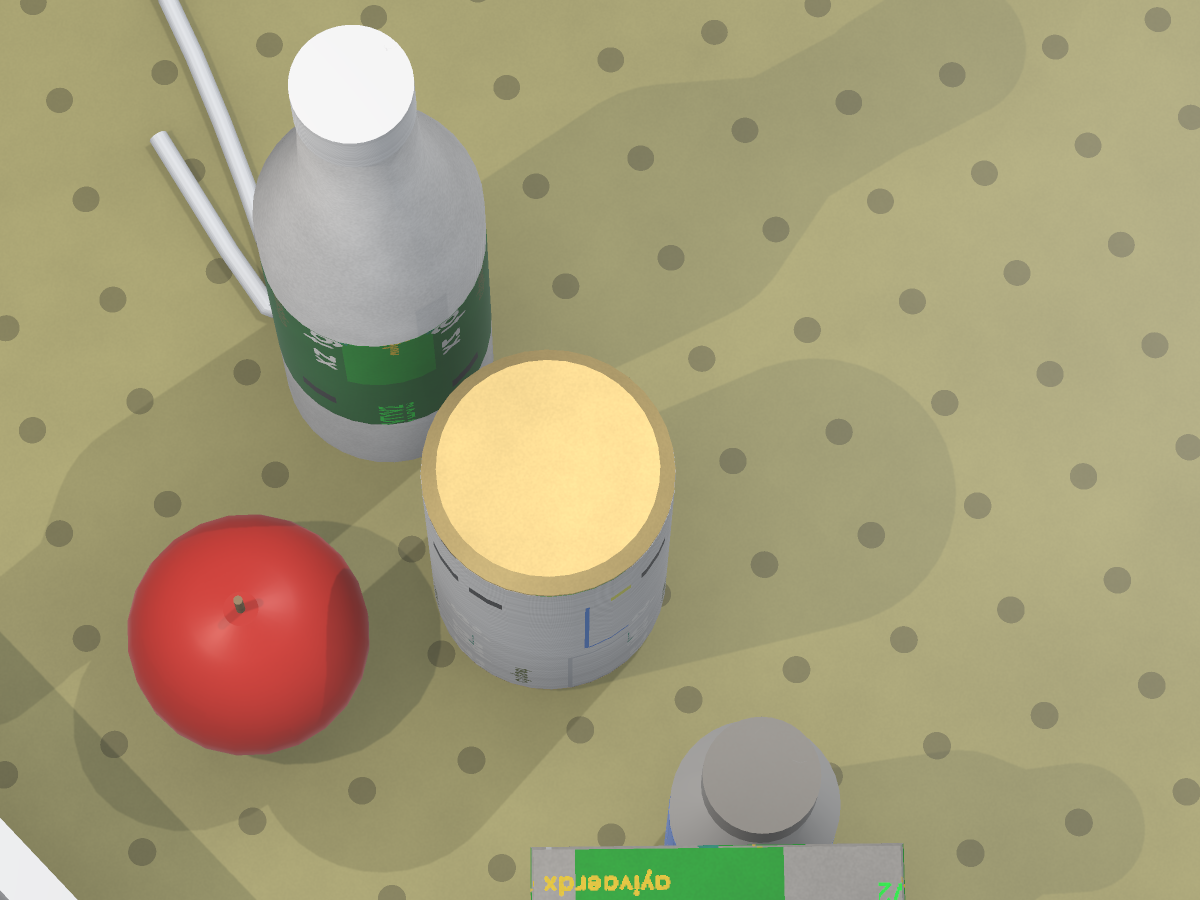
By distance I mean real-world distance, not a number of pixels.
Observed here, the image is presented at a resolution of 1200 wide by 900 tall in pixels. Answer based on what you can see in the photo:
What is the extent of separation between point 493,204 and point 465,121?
0.089 feet

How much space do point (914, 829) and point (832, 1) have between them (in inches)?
9.82

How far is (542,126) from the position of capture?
125.3 cm

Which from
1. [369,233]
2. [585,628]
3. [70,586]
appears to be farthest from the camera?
[70,586]

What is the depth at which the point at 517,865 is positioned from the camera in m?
1.194

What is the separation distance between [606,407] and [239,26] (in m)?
0.223

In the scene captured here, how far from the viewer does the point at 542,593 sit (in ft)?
3.587

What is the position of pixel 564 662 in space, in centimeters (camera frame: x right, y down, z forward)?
(-1.0, 5.8, 117.1)

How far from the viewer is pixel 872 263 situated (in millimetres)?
1242

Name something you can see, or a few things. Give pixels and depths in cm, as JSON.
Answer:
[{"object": "can", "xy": [548, 517], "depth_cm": 109.5}]

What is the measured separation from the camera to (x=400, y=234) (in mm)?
1067

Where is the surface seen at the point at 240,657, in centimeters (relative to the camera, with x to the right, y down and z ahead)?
(-9.7, 5.6, 114.8)

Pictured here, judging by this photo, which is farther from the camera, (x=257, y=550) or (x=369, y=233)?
(x=257, y=550)

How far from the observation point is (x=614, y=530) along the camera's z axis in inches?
43.08

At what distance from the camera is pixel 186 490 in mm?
1222

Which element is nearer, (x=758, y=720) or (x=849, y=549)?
(x=758, y=720)

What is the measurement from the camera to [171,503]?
4.007 feet

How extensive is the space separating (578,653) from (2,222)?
0.223m
